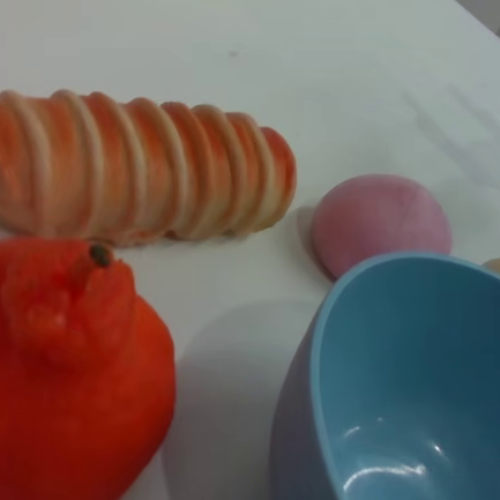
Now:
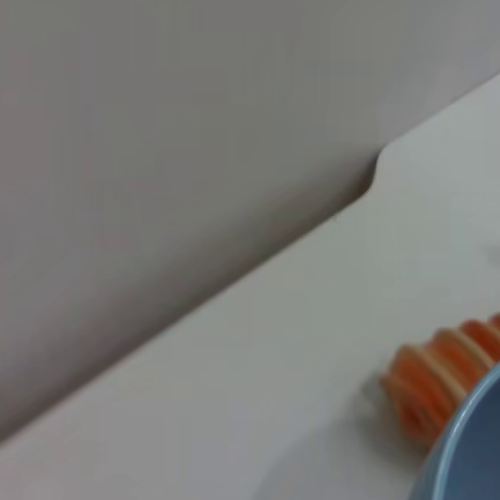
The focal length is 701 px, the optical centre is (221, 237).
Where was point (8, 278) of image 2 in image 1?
out of view
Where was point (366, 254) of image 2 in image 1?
[20, 30]
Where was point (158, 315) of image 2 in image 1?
out of view
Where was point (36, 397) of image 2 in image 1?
out of view
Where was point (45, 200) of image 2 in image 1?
out of view
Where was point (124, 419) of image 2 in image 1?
out of view
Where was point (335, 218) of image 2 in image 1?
out of view
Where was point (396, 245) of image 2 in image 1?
[61, 35]
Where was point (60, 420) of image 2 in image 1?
out of view
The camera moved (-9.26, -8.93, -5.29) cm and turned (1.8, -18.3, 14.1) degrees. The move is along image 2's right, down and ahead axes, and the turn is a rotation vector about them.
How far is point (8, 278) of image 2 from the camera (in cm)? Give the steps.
Match in image 1: out of view, so can't triangulate
Estimated depth: about 31.4 cm
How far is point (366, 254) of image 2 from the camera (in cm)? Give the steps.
Match in image 1: (20, 30)
Lens distortion: small
Corrected for the turn = (20, 30) rotated by (-1.8, 18.3, -14.1) degrees = (209, 88)
Parallax in y = 88 - 254 = -166 px
Pixels from centre = 88 - 237 = -149 px
Depth = (focal length * move down - pixels from centre * move ahead) / parallax = (701 * (-8.93) - (-149) * (-5.29)) / (-166) = (-6259.93 - 788.21) / (-166) = -7048.14 / (-166) = 42.5 cm
